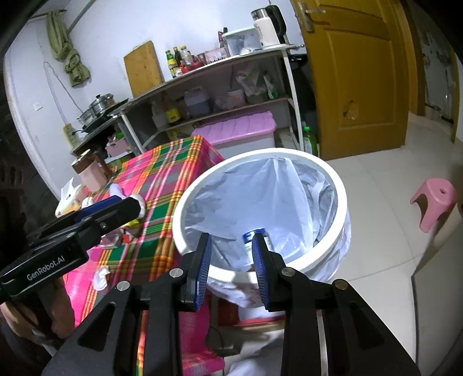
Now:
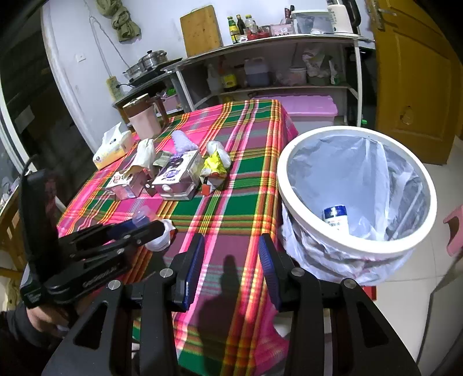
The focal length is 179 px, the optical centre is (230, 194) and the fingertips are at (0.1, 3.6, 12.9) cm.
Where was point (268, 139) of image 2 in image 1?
[177, 183]
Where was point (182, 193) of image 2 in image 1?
[111, 243]
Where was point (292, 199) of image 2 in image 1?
[178, 241]
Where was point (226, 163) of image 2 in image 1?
[141, 213]
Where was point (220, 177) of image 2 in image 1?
[133, 227]
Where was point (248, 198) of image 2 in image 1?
[153, 243]
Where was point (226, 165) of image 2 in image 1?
[141, 215]
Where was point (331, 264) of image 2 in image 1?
[226, 291]
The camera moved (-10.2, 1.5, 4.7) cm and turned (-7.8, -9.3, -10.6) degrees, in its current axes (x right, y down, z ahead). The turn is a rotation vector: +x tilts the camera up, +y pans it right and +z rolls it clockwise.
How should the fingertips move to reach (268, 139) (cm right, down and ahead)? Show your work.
In image 1: (177, 183)
Lens distortion: too large to triangulate
Depth by eye ~ 29.4 cm
Right of the camera ~ 6.6 cm
Down from the camera ~ -9.5 cm
Offset = (right, down, depth) - fingertips = (6.6, -9.5, 29.4) - (0.1, 3.6, 12.9) = (6.5, -13.1, 16.5) cm
If I closed now, would that point be between the fingertips? no
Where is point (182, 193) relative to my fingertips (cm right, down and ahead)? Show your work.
In image 1: (111, 243)
Lens distortion: too large to triangulate
Depth by eye ~ 23.2 cm
Right of the camera = (x - centre x) * depth / focal length = (182 - 230) * 23.2 / 179 = -6.2 cm
Down from the camera = (y - centre y) * depth / focal length = (193 - 194) * 23.2 / 179 = -0.1 cm
Offset = (right, down, depth) - fingertips = (-6.2, -0.1, 23.2) - (0.1, 3.6, 12.9) = (-6.3, -3.7, 10.3) cm
If I closed now, would that point be between the fingertips? no
